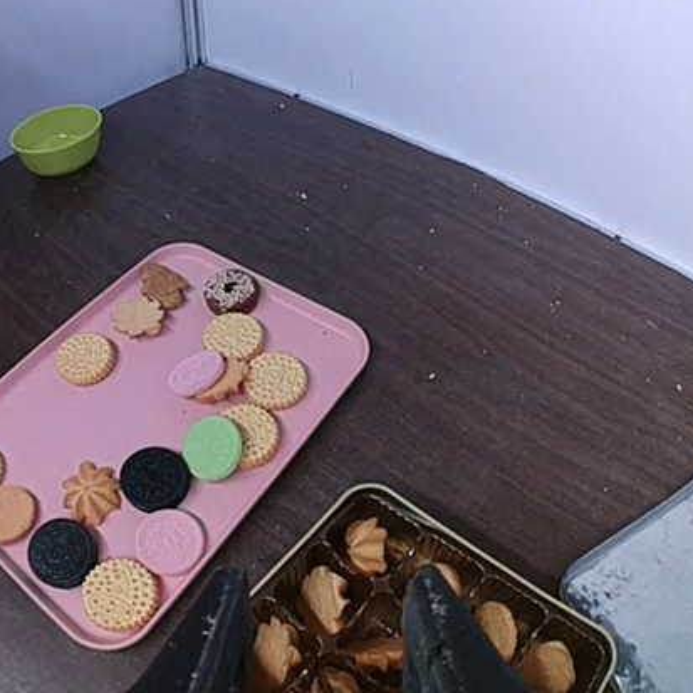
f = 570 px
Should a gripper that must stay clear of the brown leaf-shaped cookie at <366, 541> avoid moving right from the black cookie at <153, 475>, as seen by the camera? Yes
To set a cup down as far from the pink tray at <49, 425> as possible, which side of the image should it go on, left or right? Right
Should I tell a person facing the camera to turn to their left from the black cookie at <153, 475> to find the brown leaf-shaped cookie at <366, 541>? Yes
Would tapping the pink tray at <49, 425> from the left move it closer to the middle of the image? Yes
